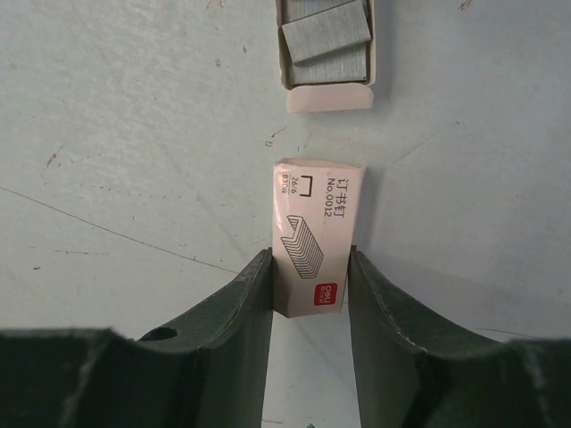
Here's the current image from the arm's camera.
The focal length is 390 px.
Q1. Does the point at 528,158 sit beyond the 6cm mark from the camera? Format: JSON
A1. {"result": true}

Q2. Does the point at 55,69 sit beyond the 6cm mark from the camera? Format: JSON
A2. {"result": true}

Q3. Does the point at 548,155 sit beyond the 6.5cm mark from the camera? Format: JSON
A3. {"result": true}

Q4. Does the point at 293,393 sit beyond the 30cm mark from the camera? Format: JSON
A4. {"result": false}

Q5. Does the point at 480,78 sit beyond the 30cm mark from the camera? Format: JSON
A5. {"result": false}

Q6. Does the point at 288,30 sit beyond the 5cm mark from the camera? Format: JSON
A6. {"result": true}

